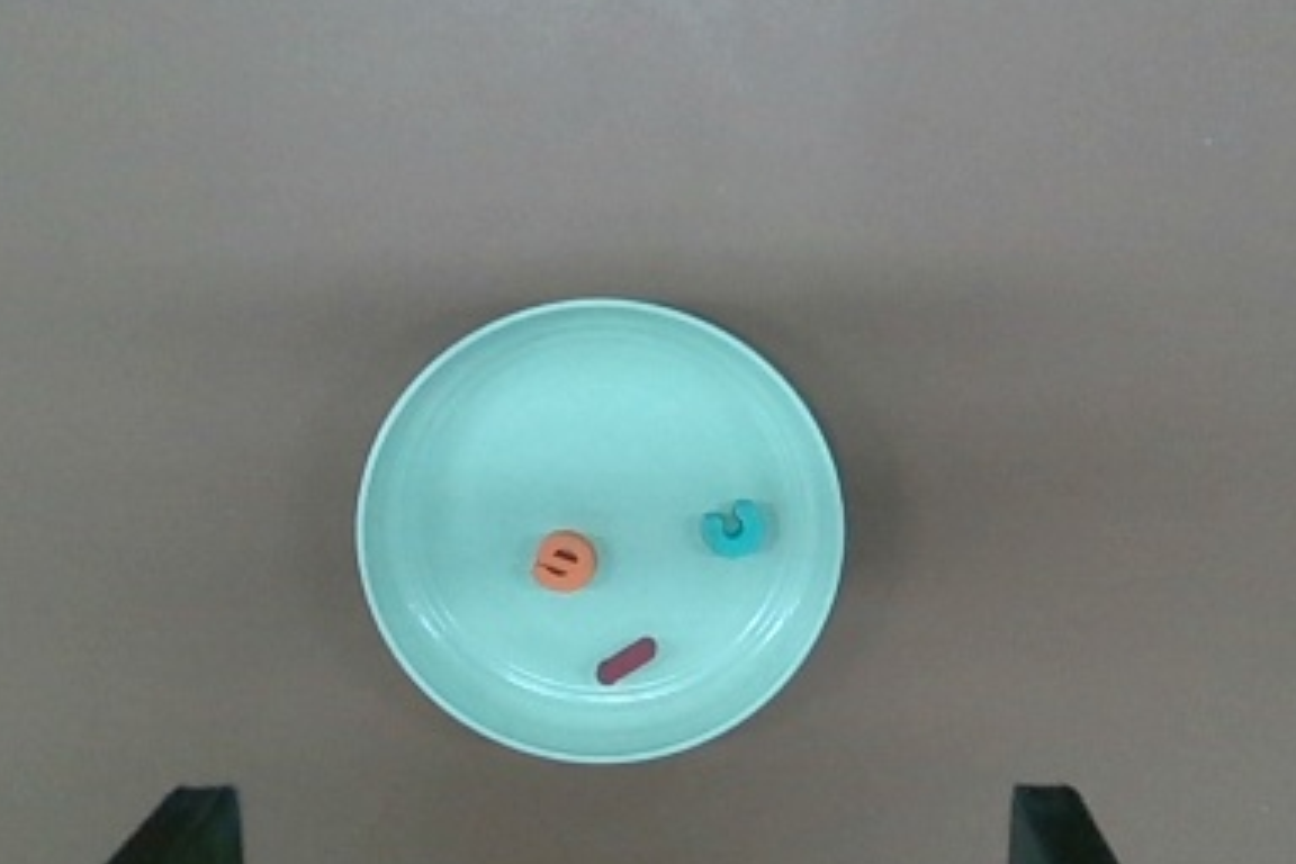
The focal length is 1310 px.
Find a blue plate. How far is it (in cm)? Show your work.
Position in the image: (615, 423)
Edge pixels: (359, 531), (842, 531)
Apparent size = 842 - 359 = 483 px
Physical size ≈ 19.6 cm
Depth = focal length · physical size / apparent size = 1310 · 19.6 / 483 = 53.2 cm
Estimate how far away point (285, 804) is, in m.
0.572
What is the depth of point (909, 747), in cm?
57.9
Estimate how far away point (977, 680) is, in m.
0.574
